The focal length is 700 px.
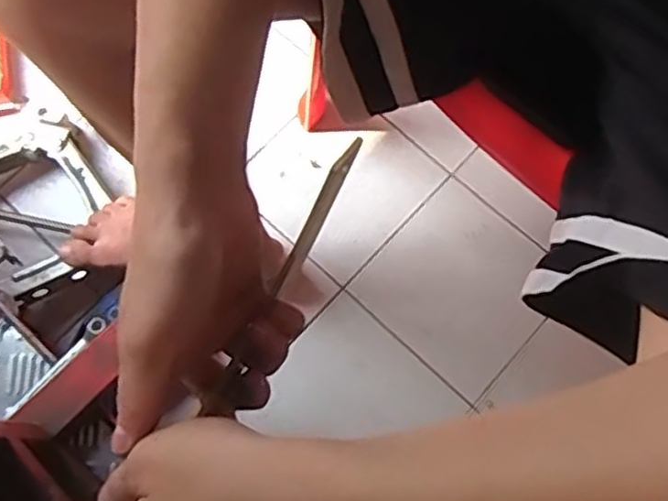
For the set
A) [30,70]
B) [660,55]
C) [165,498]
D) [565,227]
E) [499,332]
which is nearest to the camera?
[165,498]

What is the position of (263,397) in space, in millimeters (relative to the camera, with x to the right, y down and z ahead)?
(-36, 75, 364)

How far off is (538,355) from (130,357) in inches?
22.82

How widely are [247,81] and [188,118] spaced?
0.126 ft

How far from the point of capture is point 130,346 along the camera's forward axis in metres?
0.290

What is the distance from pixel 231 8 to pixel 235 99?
0.130 ft

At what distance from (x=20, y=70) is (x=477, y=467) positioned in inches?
32.80

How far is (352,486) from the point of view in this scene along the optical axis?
0.822 ft

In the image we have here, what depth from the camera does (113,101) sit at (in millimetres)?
488

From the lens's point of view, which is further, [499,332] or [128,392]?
[499,332]

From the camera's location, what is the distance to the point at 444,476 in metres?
0.248

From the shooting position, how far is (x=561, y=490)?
0.236m

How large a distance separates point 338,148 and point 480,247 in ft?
0.690

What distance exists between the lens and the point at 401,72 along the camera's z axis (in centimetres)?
45.3

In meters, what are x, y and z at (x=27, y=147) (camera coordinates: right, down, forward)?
(-0.360, -0.122, 0.838)

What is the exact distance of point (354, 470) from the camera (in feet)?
0.829

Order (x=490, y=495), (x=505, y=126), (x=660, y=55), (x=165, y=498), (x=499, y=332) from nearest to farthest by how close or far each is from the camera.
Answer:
(x=490, y=495) → (x=165, y=498) → (x=660, y=55) → (x=505, y=126) → (x=499, y=332)

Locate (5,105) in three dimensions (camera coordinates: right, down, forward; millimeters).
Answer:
(-408, -181, 883)

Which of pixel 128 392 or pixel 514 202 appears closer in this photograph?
pixel 128 392

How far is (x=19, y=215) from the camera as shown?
81.4cm

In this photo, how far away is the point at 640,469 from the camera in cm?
23.1

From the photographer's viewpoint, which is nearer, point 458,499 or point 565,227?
point 458,499

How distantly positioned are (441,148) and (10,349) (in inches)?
20.53
